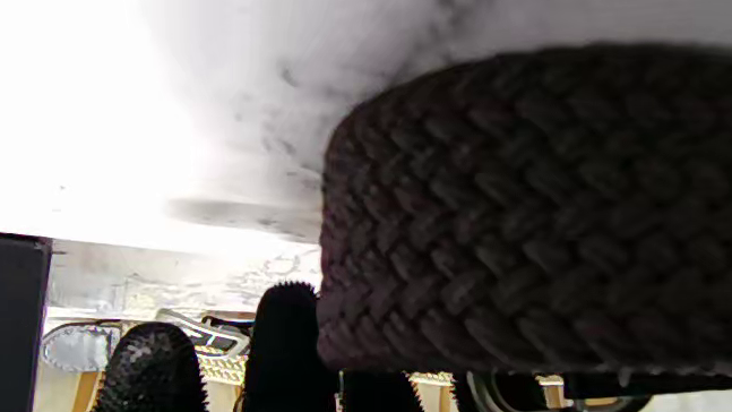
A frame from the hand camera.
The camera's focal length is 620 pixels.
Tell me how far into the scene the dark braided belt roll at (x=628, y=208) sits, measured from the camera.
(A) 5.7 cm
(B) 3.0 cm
(A) 5.7 cm
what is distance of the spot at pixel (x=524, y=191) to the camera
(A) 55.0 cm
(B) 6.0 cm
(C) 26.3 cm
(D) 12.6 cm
(B) 6.0 cm
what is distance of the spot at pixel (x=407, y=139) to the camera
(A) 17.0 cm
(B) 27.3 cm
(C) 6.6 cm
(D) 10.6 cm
(C) 6.6 cm
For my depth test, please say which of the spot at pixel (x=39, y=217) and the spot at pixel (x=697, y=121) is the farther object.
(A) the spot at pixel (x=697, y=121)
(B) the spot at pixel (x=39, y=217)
(B) the spot at pixel (x=39, y=217)
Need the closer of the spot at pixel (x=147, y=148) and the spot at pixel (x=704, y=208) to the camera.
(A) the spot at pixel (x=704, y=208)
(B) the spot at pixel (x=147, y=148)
(A) the spot at pixel (x=704, y=208)
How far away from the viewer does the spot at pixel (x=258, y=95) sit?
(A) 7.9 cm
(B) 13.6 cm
(A) 7.9 cm
